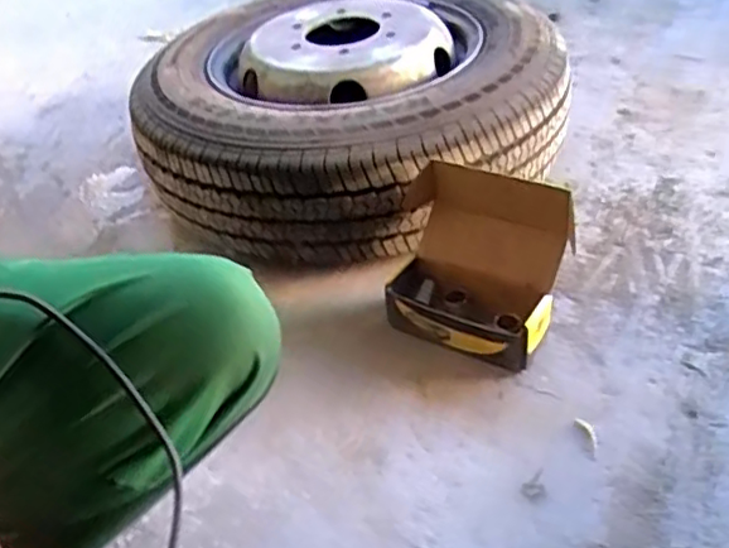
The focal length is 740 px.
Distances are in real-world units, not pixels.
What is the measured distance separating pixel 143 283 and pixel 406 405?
15.12 inches

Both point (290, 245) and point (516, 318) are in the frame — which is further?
point (290, 245)

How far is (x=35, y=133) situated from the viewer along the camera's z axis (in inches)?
53.18

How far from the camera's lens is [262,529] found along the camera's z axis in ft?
2.285

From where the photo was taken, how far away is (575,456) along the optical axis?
723mm

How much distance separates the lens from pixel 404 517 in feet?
2.250

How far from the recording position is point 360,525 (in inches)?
27.12

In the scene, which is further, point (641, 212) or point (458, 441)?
point (641, 212)

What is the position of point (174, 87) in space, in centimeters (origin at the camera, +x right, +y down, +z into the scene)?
(-25.6, -25.1, 100.0)

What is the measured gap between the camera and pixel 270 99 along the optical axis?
0.960 meters

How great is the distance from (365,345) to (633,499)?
12.98 inches

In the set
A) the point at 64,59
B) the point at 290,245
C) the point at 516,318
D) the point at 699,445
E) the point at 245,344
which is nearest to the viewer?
the point at 245,344

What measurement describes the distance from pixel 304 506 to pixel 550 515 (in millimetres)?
230

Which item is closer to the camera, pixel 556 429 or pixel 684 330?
pixel 556 429

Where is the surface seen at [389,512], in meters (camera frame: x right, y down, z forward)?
(0.023, 0.222, 0.692)

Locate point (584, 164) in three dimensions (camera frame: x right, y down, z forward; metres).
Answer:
(0.327, -0.162, 1.088)

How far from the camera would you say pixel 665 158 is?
107.6cm

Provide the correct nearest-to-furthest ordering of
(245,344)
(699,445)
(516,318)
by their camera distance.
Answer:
(245,344) → (699,445) → (516,318)

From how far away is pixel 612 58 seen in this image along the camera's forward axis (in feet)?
4.191

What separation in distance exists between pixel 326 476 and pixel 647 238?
531 mm

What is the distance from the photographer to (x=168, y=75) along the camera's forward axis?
1.023 m

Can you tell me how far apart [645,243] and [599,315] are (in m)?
0.162

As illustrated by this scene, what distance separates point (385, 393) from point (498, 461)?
146 millimetres
